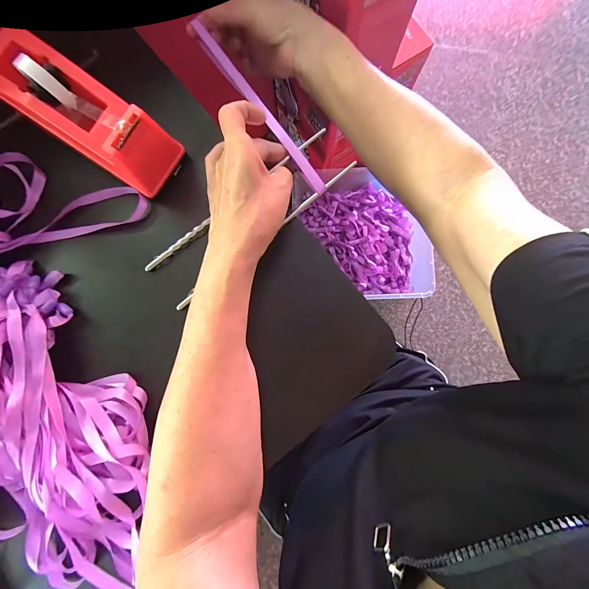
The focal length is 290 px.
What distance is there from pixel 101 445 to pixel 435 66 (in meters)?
1.56

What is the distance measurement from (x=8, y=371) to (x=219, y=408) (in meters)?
0.20

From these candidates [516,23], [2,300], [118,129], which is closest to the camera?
[118,129]

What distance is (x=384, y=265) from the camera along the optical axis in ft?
2.19

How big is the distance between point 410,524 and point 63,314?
1.118 feet

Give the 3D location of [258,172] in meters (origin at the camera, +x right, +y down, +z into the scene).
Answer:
(-0.029, -0.099, 0.232)

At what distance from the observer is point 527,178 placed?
1.08 m

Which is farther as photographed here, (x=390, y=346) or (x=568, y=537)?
(x=390, y=346)

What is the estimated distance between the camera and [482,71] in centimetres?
114.8

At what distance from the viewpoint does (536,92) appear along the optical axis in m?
1.12

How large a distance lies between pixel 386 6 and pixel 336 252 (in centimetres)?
41.3

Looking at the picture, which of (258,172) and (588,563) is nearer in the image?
(588,563)

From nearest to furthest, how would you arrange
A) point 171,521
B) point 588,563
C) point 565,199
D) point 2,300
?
1. point 588,563
2. point 171,521
3. point 2,300
4. point 565,199

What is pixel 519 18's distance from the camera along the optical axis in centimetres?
119.2

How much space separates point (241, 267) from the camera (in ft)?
0.73

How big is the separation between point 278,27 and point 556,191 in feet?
4.18

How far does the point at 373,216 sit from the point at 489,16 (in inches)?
49.37

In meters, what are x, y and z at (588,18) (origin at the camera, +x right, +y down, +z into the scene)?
(1.225, -1.151, 1.195)

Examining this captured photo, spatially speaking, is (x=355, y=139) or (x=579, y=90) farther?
(x=579, y=90)

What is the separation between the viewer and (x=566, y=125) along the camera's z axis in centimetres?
113.1

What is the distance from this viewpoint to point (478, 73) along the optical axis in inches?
45.19

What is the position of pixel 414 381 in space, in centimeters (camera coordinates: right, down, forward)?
(19.0, 13.8, 45.3)

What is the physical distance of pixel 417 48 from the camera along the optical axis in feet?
1.61
